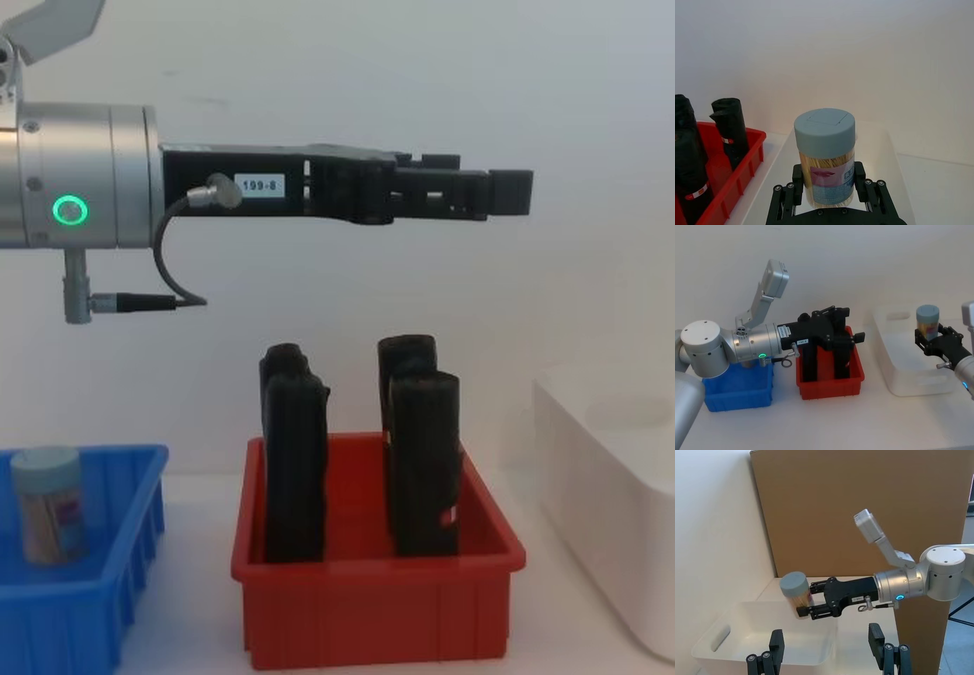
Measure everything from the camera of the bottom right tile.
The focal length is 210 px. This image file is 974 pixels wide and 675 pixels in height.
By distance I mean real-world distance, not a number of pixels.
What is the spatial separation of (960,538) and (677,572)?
845 millimetres

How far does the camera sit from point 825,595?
0.393m

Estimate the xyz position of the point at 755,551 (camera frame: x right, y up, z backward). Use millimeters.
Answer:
(-266, 40, -795)

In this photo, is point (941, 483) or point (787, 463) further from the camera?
point (787, 463)

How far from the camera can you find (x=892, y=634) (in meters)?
0.568

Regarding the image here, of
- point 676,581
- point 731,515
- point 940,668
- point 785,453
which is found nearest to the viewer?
point 676,581

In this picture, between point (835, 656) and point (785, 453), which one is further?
point (785, 453)

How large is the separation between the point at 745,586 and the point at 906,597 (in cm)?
55.3

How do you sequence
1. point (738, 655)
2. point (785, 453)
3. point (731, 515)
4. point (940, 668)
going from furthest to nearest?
1. point (940, 668)
2. point (785, 453)
3. point (731, 515)
4. point (738, 655)

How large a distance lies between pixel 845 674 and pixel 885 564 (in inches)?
18.53

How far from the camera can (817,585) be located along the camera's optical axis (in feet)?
1.402

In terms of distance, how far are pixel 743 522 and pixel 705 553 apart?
0.217m

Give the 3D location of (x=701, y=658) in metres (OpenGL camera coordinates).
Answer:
(-0.243, -0.189, -0.401)

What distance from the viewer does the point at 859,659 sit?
0.505 meters

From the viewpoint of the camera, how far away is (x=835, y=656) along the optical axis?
49.7 cm

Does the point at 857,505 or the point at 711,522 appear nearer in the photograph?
the point at 711,522

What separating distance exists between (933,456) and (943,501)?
0.462ft

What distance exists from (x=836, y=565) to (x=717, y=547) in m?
0.454

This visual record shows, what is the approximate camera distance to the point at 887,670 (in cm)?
14.2

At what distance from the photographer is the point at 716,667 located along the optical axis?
408 mm

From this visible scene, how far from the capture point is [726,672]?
412mm

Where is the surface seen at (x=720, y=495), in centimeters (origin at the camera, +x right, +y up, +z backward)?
(-30.9, 19.7, -61.1)

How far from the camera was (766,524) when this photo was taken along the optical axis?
2.824ft
